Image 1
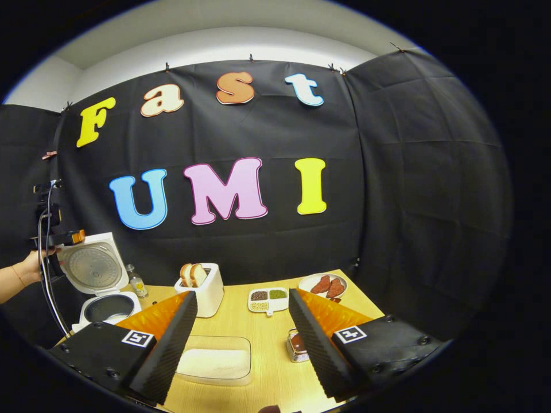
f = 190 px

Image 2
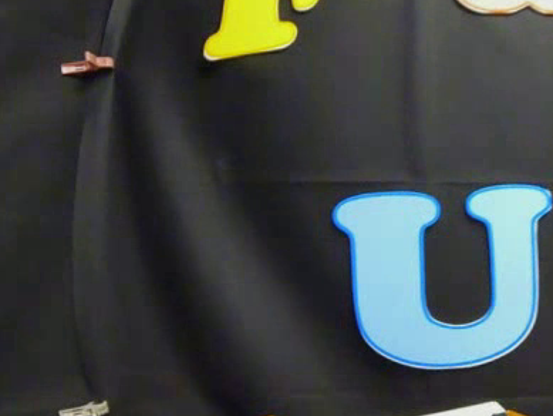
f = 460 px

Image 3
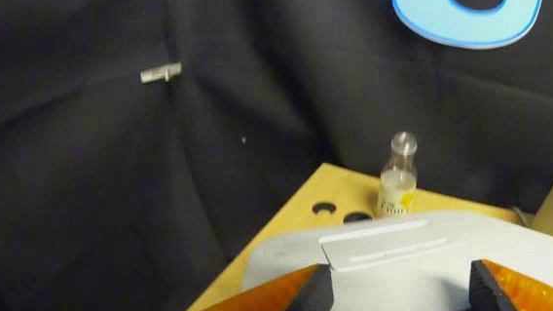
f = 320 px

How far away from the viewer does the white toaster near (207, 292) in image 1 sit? 51.9 cm
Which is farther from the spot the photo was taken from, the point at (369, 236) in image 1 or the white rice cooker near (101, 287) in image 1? The point at (369, 236) in image 1
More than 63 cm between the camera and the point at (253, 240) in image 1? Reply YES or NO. YES
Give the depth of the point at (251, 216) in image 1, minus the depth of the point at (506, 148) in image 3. 36.5 cm
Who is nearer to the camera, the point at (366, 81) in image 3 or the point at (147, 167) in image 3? The point at (366, 81) in image 3
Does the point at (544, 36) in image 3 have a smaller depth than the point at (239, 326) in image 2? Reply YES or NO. YES
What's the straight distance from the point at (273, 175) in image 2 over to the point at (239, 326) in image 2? 28.4 cm
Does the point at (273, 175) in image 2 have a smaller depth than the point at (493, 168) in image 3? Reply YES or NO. NO
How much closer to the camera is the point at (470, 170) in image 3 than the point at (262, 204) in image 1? 30.2 cm
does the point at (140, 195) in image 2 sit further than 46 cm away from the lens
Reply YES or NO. YES
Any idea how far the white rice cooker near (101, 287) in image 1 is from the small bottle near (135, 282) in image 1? 21.9 cm
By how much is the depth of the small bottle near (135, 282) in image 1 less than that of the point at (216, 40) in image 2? 25.1 cm
